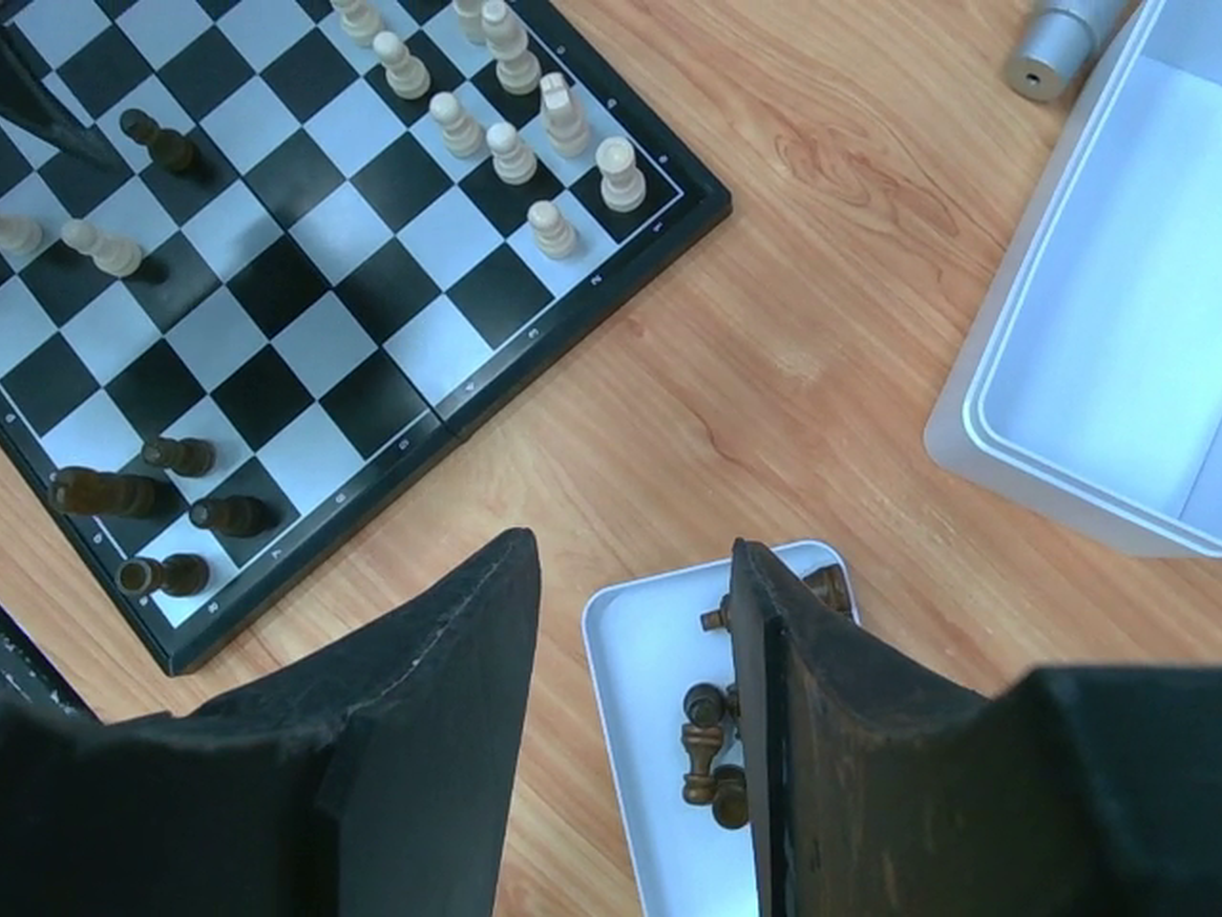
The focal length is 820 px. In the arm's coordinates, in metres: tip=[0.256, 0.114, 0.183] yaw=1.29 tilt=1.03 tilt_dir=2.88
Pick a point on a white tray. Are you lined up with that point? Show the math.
White tray: at (652, 650)
Where the gripper would land, going straight down: (666, 569)
Error right in the image ≈ -0.006 m
Error up in the image ≈ -0.031 m
Image right, in the arm's axes = (cos(yaw), sin(yaw)) = (cos(1.29), sin(1.29)) = (0.277, 0.961)
Image up, in the arm's axes = (-sin(yaw), cos(yaw)) = (-0.961, 0.277)
Move = error right × image right + error up × image up = -0.006 × (0.277, 0.961) + (-0.031) × (-0.961, 0.277) = (0.028, -0.014) m
New position = tip + move = (0.256, 0.114) + (0.028, -0.014) = (0.284, 0.100) m
Length of the move = √(0.028² + (-0.014)²) = 0.031 m
Lined up (within 0.02 m)? 0.031 ≥ 0.02, so no
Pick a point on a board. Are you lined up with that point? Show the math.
Board: at (348, 306)
Where the gripper would land, going straight down: (666, 569)
Error right in the image ≈ -0.124 m
Error up in the image ≈ 0.103 m
Image right, in the arm's axes = (cos(yaw), sin(yaw)) = (cos(1.29), sin(1.29)) = (0.277, 0.961)
Image up, in the arm's axes = (-sin(yaw), cos(yaw)) = (-0.961, 0.277)
Move = error right × image right + error up × image up = -0.124 × (0.277, 0.961) + 0.103 × (-0.961, 0.277) = (-0.133, -0.091) m
New position = tip + move = (0.256, 0.114) + (-0.133, -0.091) = (0.123, 0.023) m
Length of the move = √((-0.133)² + (-0.091)²) = 0.161 m
Lined up (within 0.02 m)? 0.161 ≥ 0.02, so no
